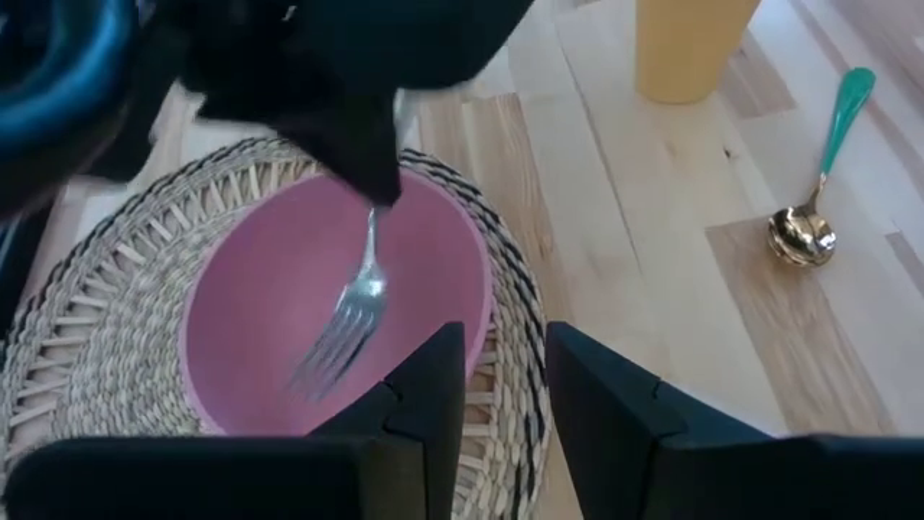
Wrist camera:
1. In a selfie-style mirrored version of this photo, is the cup on the left side?
yes
2. To blur out the cup for privacy, which half of the image should I blur, right or left?
right
